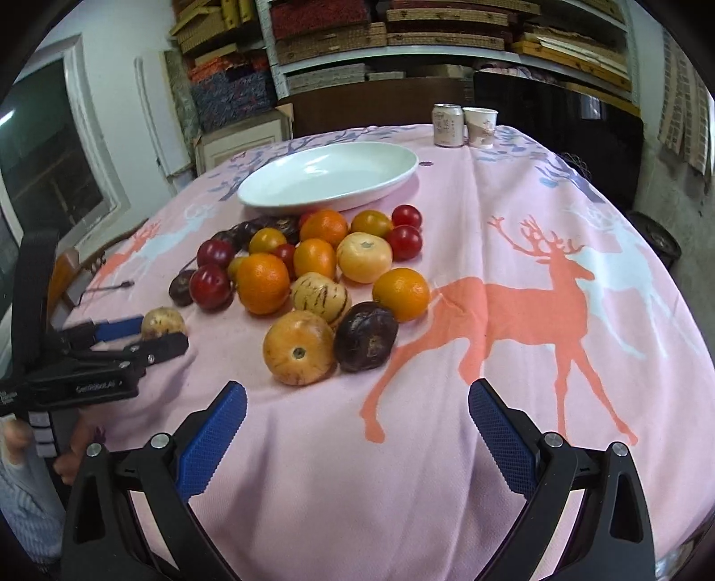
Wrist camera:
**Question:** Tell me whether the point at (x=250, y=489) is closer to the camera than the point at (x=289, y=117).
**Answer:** Yes

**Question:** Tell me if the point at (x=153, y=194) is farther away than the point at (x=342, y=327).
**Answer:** Yes

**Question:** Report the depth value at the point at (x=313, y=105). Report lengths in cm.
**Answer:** About 105.6 cm

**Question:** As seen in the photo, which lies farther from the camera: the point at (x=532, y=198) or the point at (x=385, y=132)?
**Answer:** The point at (x=385, y=132)

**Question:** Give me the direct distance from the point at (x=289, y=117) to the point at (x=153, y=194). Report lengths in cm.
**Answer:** About 83.2 cm

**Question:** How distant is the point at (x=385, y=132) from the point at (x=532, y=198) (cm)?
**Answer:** About 44.4 cm

